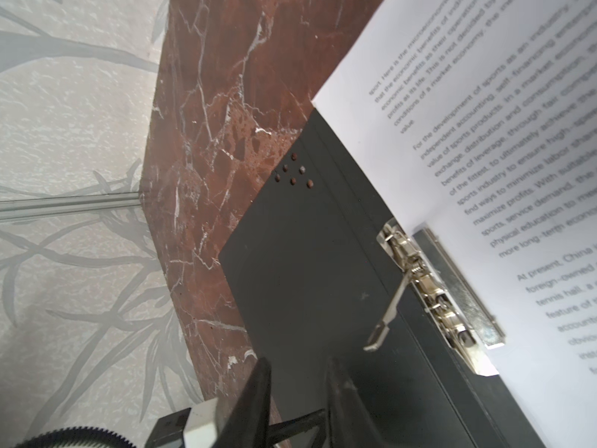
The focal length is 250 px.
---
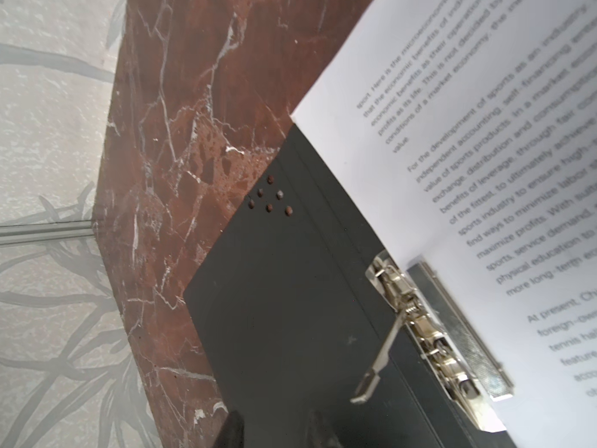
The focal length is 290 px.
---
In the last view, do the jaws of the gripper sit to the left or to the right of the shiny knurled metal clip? left
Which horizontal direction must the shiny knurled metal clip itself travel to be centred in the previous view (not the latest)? left
